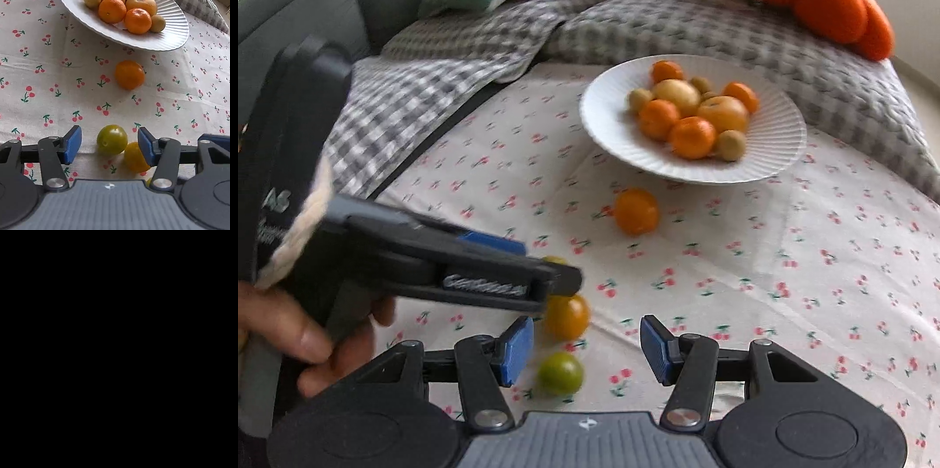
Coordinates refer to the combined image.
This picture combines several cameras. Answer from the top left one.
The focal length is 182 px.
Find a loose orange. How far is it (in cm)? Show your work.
Position in the image: (129, 74)
Edge pixels: (122, 60), (136, 87)
Apparent size = sqrt((136 - 122)**2 + (87 - 60)**2) = 30 px
Real size ~ 3.4 cm
Distance from the camera = focal length * real size / apparent size = 182 * 3.4 / 30 = 20.6 cm
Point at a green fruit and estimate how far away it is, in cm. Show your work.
Position in the image: (112, 139)
Edge pixels: (96, 141), (128, 139)
Apparent size = sqrt((128 - 96)**2 + (141 - 139)**2) = 32 px
Real size ~ 2.9 cm
Distance from the camera = focal length * real size / apparent size = 182 * 2.9 / 32 = 16.5 cm
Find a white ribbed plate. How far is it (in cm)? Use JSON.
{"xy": [175, 29], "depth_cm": 26.0}
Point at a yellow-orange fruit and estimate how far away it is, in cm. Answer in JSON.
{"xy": [135, 156], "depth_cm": 15.8}
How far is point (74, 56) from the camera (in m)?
0.215
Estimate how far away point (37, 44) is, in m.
0.206
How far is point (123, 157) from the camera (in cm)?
17.2
